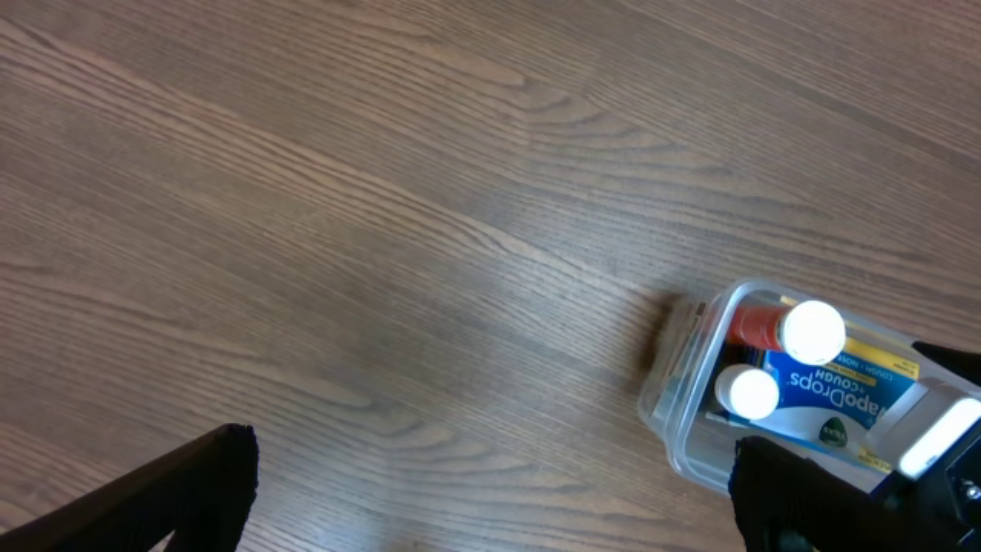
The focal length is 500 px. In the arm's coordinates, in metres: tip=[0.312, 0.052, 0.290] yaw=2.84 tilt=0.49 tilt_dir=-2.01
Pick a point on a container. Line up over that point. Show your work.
Container: pixel (682, 374)
Where the gripper would land: (461, 331)
Offset right in the image ≈ 0.140 m
Offset up in the image ≈ -0.020 m
Image right, in the arm's axes = (cos(yaw), sin(yaw)) = (cos(2.84), sin(2.84)) = (-0.955, 0.297)
Image up, in the arm's axes = (-sin(yaw), cos(yaw)) = (-0.297, -0.955)
Move = offset right × image right + offset up × image up = 0.140 × (-0.955, 0.297) + (-0.020) × (-0.297, -0.955) = (-0.128, 0.061) m
Goal = tip + move = (0.312, 0.052) + (-0.128, 0.061) = (0.184, 0.113) m
Length of the move = √((-0.128)² + 0.061²) = 0.142 m
Lined up before moving (within 0.02 m)? 0.142 ≥ 0.02, so no
